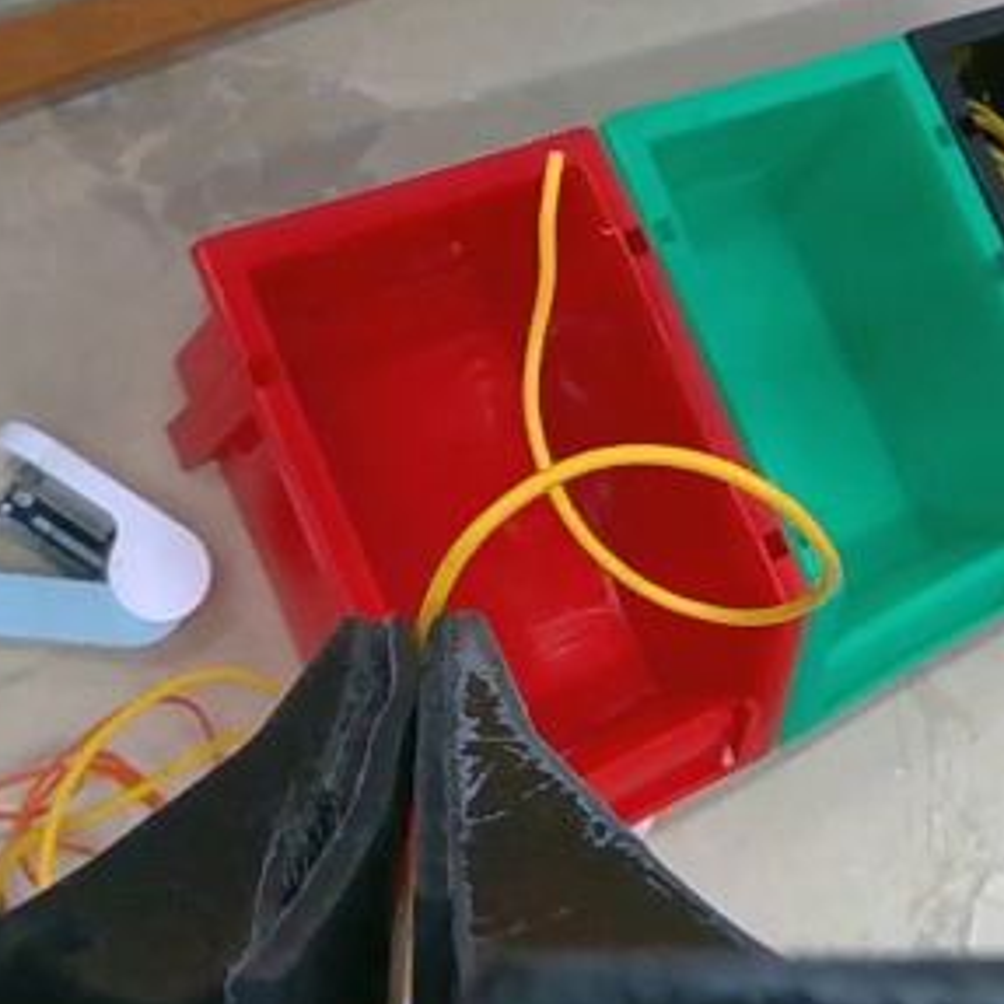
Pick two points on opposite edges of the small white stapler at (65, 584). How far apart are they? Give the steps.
Actual size ≈ 4.4 cm
Opposite edges: (37, 643), (117, 480)
Size in the image = √((117 - 37)² + (643 - 480)²) = 182 px
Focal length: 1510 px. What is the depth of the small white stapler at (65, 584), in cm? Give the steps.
Distance from the camera = focal length · actual size / size in the image = 1510 · 4.4 / 182 = 36.5 cm
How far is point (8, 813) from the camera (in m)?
0.37
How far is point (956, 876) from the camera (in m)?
0.48
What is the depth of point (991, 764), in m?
0.50
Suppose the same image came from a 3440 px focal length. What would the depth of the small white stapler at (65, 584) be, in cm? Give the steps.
Distance from the camera = focal length · actual size / size in the image = 3440 · 4.4 / 182 = 83.2 cm
